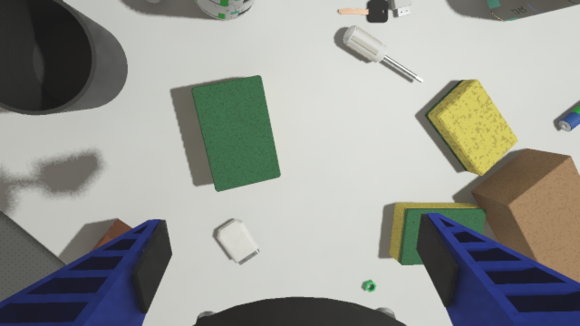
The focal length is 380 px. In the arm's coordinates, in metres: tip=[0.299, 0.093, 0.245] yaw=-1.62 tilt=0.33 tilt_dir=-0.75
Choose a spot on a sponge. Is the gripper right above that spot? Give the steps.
Sponge: at (236, 132)
Going straight down, the gripper lands at: (238, 145)
Offset right in the picture ≈ -0.001 m
Offset up in the picture ≈ 0.013 m
Picture right, in the arm's axes = (cos(yaw), sin(yaw)) = (cos(-1.62), sin(-1.62)) = (-0.049, -0.999)
Picture up, in the arm's axes = (-sin(yaw), cos(yaw)) = (0.999, -0.049)
Move = offset right × picture right + offset up × picture up = -0.001 × (-0.049, -0.999) + 0.013 × (0.999, -0.049) = (0.013, 0.000) m
Target = tip + move = (0.299, 0.093) + (0.013, 0.000) = (0.312, 0.093) m
Distance to move = √(0.013² + 0.000²) = 0.013 m
Lined up (within 0.02 m)? 0.013 < 0.02, so yes
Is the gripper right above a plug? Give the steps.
Plug: at (237, 241)
Going straight down, the gripper lands at: (238, 145)
Offset right in the picture ≈ -0.005 m
Offset up in the picture ≈ -0.109 m
Picture right, in the arm's axes = (cos(yaw), sin(yaw)) = (cos(-1.62), sin(-1.62)) = (-0.049, -0.999)
Picture up, in the arm's axes = (-sin(yaw), cos(yaw)) = (0.999, -0.049)
Move = offset right × picture right + offset up × picture up = -0.005 × (-0.049, -0.999) + (-0.109) × (0.999, -0.049) = (-0.109, 0.010) m
Target = tip + move = (0.299, 0.093) + (-0.109, 0.010) = (0.190, 0.103) m
Distance to move = √((-0.109)² + 0.010²) = 0.109 m
Lined up (within 0.02 m)? 0.109 ≥ 0.02, so no
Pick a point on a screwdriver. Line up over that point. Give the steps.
Screwdriver: at (372, 48)
Going straight down, the gripper lands at: (238, 145)
Offset right in the picture ≈ 0.146 m
Offset up in the picture ≈ 0.093 m
Picture right, in the arm's axes = (cos(yaw), sin(yaw)) = (cos(-1.62), sin(-1.62)) = (-0.049, -0.999)
Picture up, in the arm's axes = (-sin(yaw), cos(yaw)) = (0.999, -0.049)
Move = offset right × picture right + offset up × picture up = 0.146 × (-0.049, -0.999) + 0.093 × (0.999, -0.049) = (0.086, -0.150) m
Target = tip + move = (0.299, 0.093) + (0.086, -0.150) = (0.385, -0.057) m
Distance to move = √(0.086² + (-0.150)²) = 0.173 m
Lined up before the move (within 0.02 m)? 0.173 ≥ 0.02, so no
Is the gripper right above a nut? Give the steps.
Nut: at (371, 288)
Going straight down, the gripper lands at: (238, 145)
Offset right in the picture ≈ 0.158 m
Offset up in the picture ≈ -0.194 m
Picture right, in the arm's axes = (cos(yaw), sin(yaw)) = (cos(-1.62), sin(-1.62)) = (-0.049, -0.999)
Picture up, in the arm's axes = (-sin(yaw), cos(yaw)) = (0.999, -0.049)
Move = offset right × picture right + offset up × picture up = 0.158 × (-0.049, -0.999) + (-0.194) × (0.999, -0.049) = (-0.202, -0.148) m
Target = tip + move = (0.299, 0.093) + (-0.202, -0.148) = (0.097, -0.055) m
Distance to move = √((-0.202)² + (-0.148)²) = 0.250 m
Lined up (within 0.02 m)? 0.250 ≥ 0.02, so no
